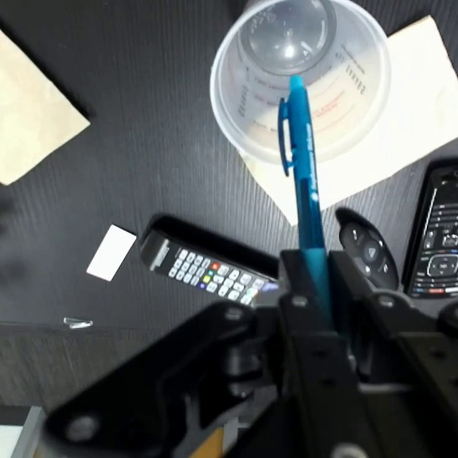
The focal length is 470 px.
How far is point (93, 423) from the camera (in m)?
0.084
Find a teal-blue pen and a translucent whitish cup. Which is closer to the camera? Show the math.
Teal-blue pen: pixel (294, 109), depth ≈ 19.7 cm
Translucent whitish cup: pixel (345, 75), depth ≈ 29.5 cm
Depths: 19.7 < 29.5
Answer: teal-blue pen
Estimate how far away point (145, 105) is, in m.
0.357
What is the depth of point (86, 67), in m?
0.341
